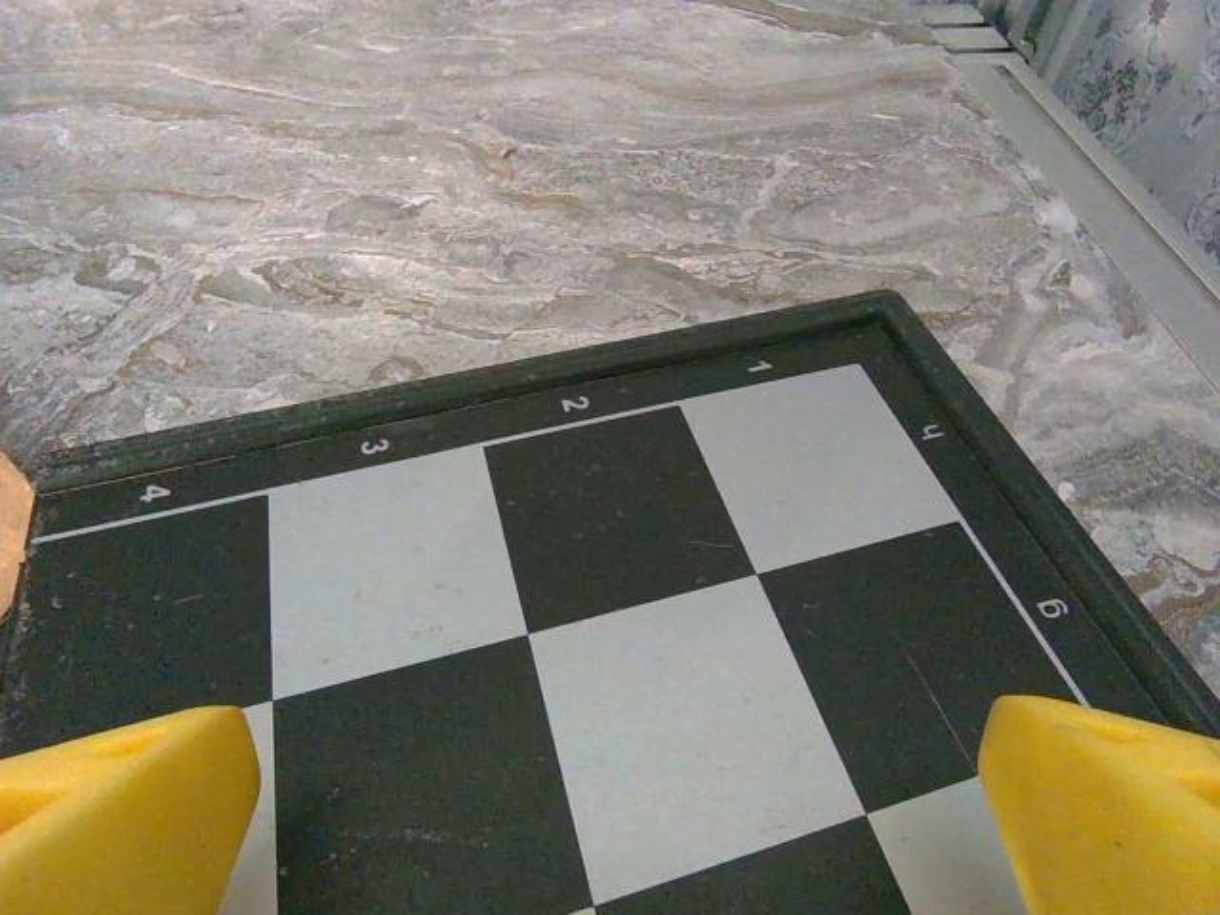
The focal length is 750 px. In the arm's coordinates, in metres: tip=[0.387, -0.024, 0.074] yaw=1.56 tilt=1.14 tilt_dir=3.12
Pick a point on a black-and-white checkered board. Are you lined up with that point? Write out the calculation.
Black-and-white checkered board: pixel (679, 656)
Spot straight below the gripper: (619, 780)
Gap right in the picture ~ 0.010 m
Gap up in the picture ~ 0.018 m
Picture right, in the arm's axes = (cos(yaw), sin(yaw)) = (cos(1.56), sin(1.56)) = (0.011, 1.000)
Picture up, in the arm's axes = (-sin(yaw), cos(yaw)) = (-1.000, 0.011)
Move = gap right * picture right + gap up * picture up = 0.010 * (0.011, 1.000) + 0.018 * (-1.000, 0.011) = (-0.018, 0.010) m
Target = tip + move = (0.387, -0.024) + (-0.018, 0.010) = (0.369, -0.014) m
Length of the move = sqrt((-0.018)**2 + 0.010**2) = 0.021 m
Lined up (within 0.02 m)? 0.021 >= 0.02, so no
